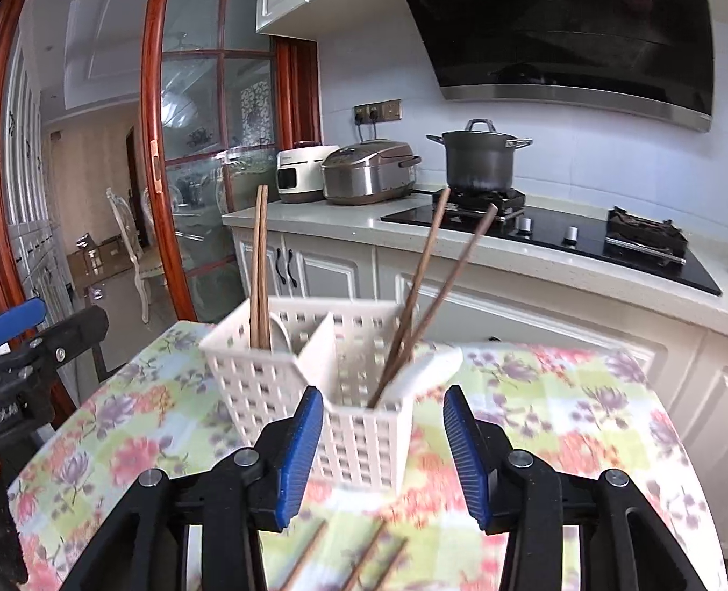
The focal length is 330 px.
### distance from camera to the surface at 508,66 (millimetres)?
759

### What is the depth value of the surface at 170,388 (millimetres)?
402

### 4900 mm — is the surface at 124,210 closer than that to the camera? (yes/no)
Yes

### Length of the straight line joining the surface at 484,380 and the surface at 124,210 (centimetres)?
278.3

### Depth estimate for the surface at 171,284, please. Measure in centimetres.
124.7

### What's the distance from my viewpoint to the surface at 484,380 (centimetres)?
38.4

